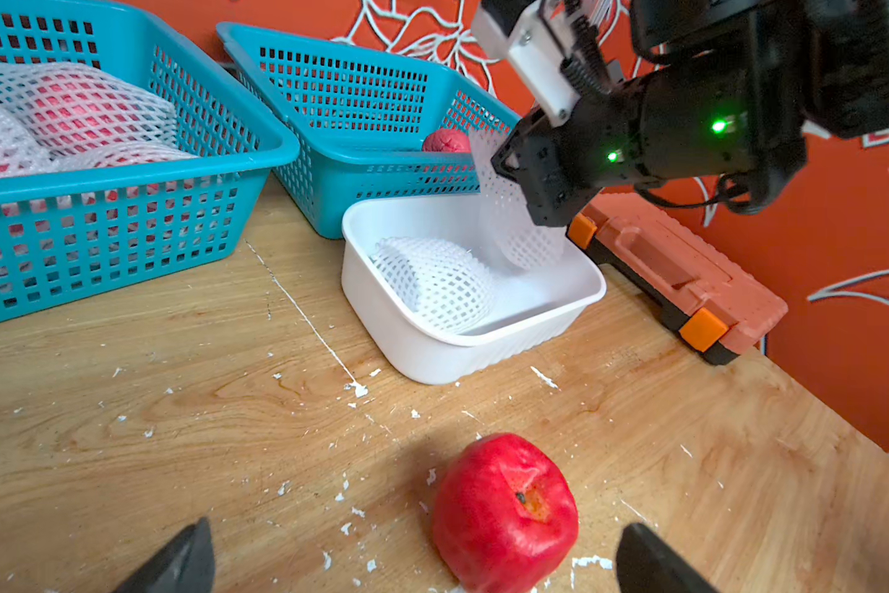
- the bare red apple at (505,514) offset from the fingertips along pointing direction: 2.9 inches
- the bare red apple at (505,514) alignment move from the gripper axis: 1.6 inches to the right / 3.3 inches down
